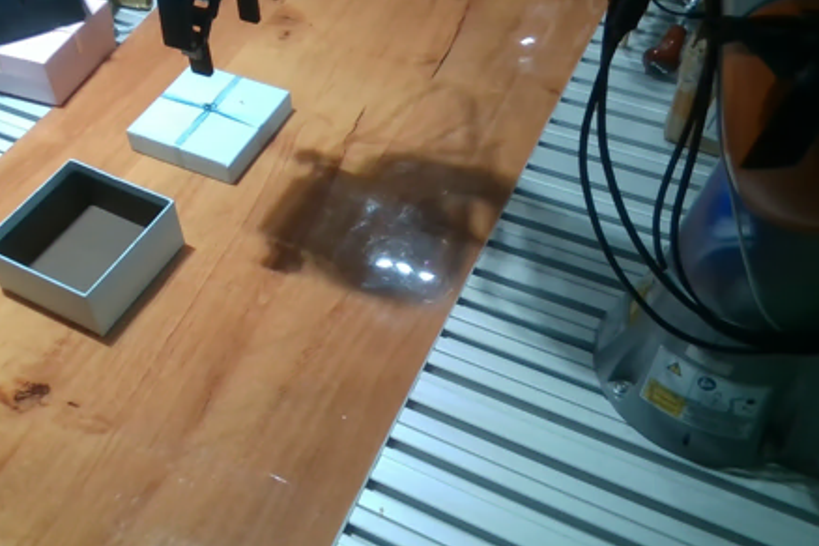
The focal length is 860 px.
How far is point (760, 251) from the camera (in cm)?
56.2
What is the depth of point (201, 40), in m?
0.78
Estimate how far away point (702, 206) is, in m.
0.69
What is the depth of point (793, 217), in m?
0.52
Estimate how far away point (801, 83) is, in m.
0.48
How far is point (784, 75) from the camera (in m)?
0.48
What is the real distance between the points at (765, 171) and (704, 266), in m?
0.18
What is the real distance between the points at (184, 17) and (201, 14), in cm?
3.2
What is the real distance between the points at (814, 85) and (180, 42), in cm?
50.3
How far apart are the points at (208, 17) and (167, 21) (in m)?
0.04
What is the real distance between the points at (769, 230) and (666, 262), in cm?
17.6
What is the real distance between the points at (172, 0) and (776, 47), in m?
0.47
